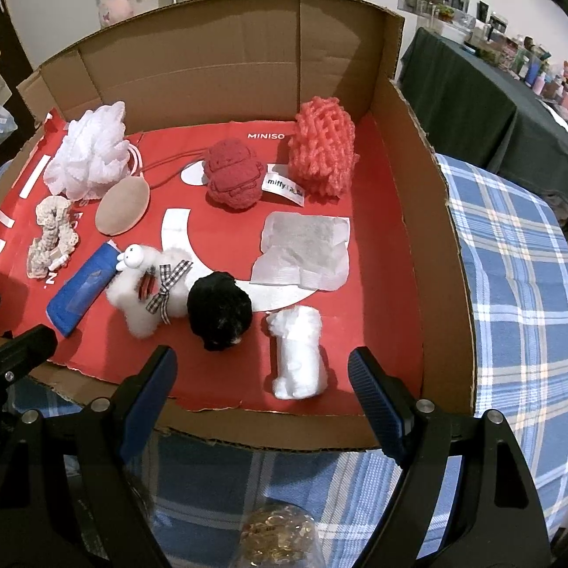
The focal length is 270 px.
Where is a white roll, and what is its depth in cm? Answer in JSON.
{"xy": [300, 352], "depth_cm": 12.8}
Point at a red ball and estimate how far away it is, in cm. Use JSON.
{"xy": [233, 175], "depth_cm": 17.5}
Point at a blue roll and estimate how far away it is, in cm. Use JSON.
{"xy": [82, 291], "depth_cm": 15.7}
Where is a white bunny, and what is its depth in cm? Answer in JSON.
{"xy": [150, 284], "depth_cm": 16.0}
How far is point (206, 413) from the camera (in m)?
0.12
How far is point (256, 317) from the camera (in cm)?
15.9
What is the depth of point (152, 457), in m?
0.13
